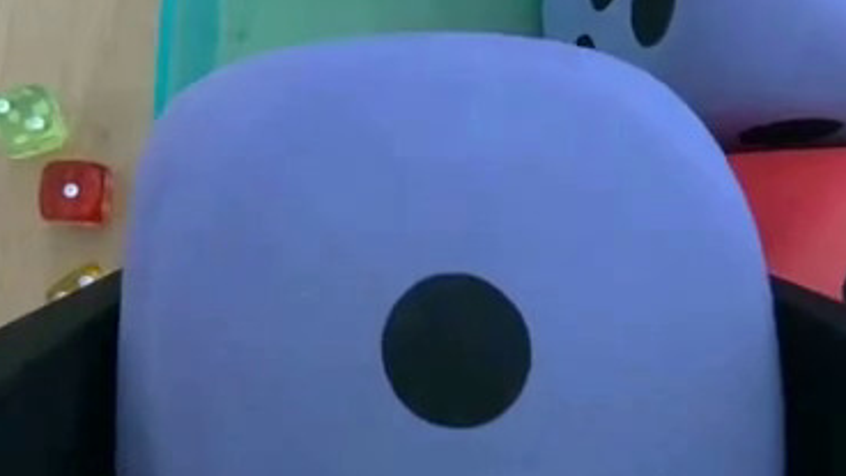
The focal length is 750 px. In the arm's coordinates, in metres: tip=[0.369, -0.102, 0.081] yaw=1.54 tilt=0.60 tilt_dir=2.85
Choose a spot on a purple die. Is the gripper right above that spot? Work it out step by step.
Purple die: at (451, 325)
Spot straight below the gripper: (434, 298)
Offset right in the picture ≈ -0.007 m (measured in the arm's xy plane; from this camera angle, the point appears right of the landing spot)
Offset up in the picture ≈ -0.004 m
Picture right, in the arm's axes = (cos(yaw), sin(yaw)) = (cos(1.54), sin(1.54)) = (0.031, 1.000)
Picture up, in the arm's axes = (-sin(yaw), cos(yaw)) = (-1.000, 0.031)
Move = offset right × picture right + offset up × picture up = -0.007 × (0.031, 1.000) + (-0.004) × (-1.000, 0.031) = (0.004, -0.007) m
New position = tip + move = (0.369, -0.102) + (0.004, -0.007) = (0.373, -0.109) m
Length of the move = √(0.004² + (-0.007)²) = 0.008 m
Lined up (within 0.02 m)? 0.008 < 0.02, so yes
